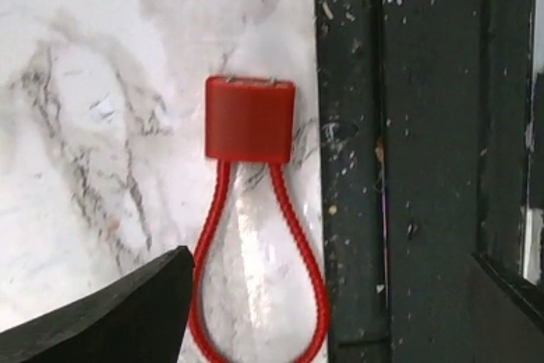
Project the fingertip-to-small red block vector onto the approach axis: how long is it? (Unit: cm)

7.4 centimetres

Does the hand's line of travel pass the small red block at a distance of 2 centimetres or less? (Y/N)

N

